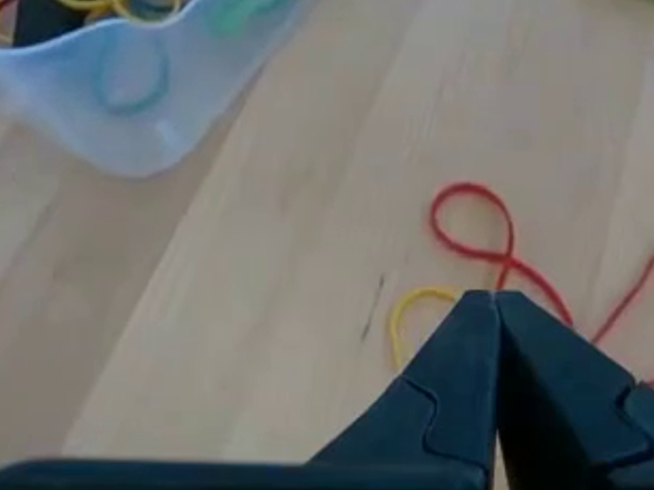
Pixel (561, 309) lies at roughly 21 centimeters from the camera.
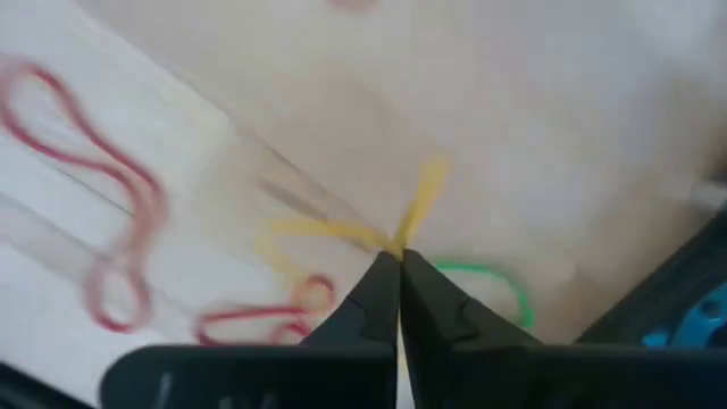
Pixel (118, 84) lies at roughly 16 centimeters from the camera.
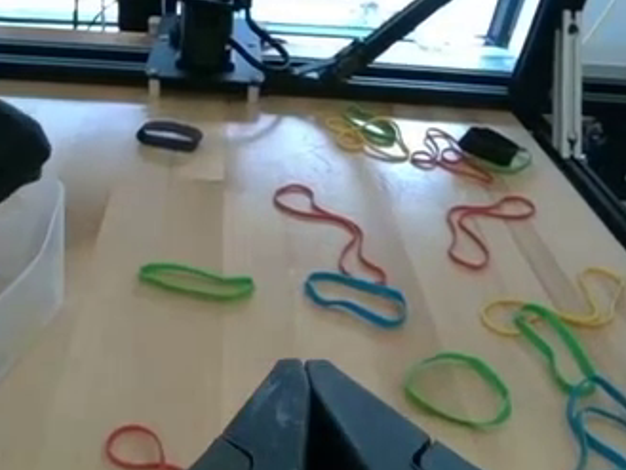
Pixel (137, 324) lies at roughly 37 centimeters from the camera.
